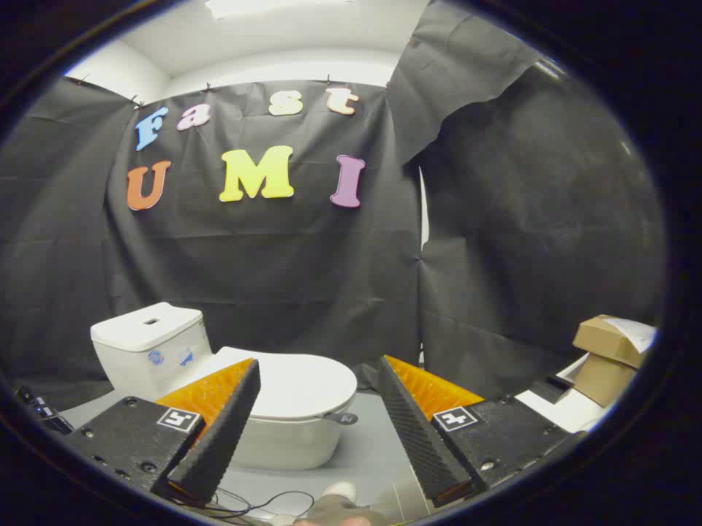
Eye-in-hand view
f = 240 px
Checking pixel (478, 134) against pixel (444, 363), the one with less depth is pixel (478, 134).
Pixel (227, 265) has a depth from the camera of 1089 mm.
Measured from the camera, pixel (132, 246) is 933 mm away.
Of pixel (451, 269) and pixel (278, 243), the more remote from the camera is pixel (278, 243).
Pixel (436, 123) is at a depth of 748 mm.
